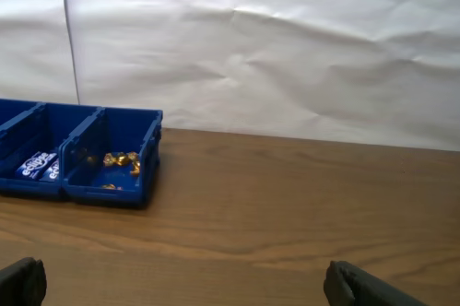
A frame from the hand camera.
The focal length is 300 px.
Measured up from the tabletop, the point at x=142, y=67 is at 11.9 centimeters.
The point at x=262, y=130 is 1.5 centimeters above the tabletop.
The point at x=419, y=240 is 0.0 centimeters above the tabletop.
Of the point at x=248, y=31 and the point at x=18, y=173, the point at x=248, y=31 is higher.
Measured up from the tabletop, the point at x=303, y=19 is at 21.7 centimeters.
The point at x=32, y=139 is 4.4 centimeters above the tabletop.
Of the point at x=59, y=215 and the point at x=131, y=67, the point at x=131, y=67 is higher.
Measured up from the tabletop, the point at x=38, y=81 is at 7.7 centimeters.
